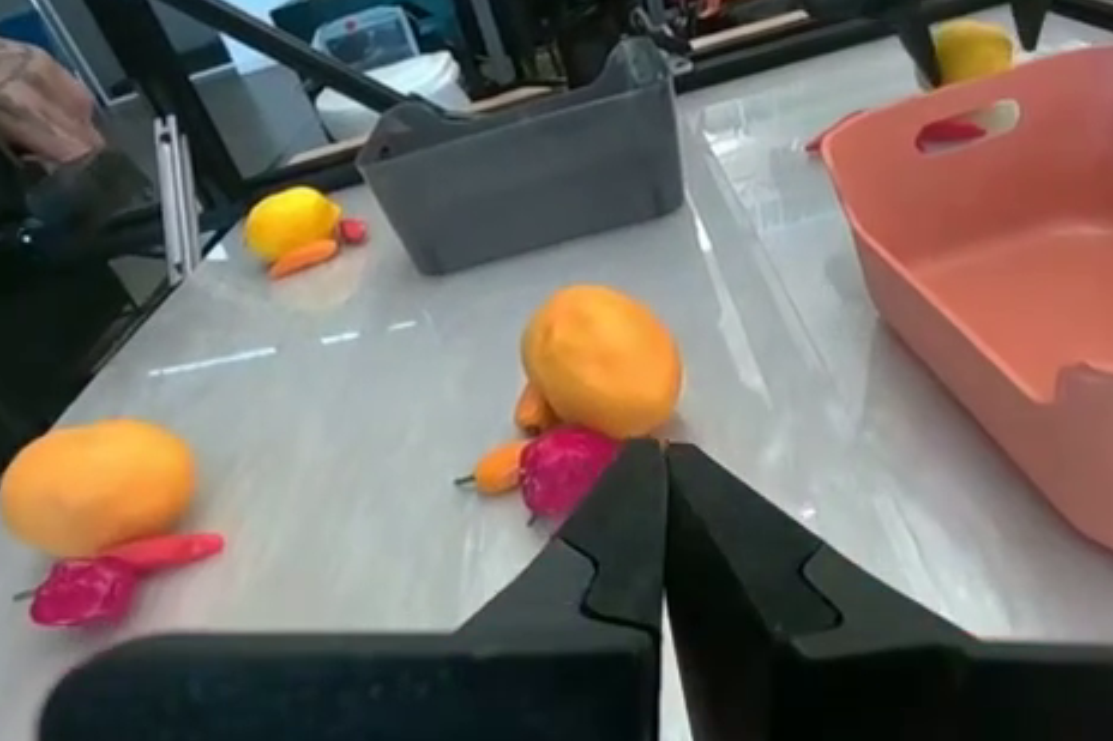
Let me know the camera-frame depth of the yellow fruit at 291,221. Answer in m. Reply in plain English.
The yellow fruit at 291,221 has a depth from the camera of 0.562m.
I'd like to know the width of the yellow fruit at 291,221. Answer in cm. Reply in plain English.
From the image, the width of the yellow fruit at 291,221 is estimated at 4.3cm.
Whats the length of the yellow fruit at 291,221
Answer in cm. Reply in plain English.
At its longest, the yellow fruit at 291,221 measures roughly 6.8cm.
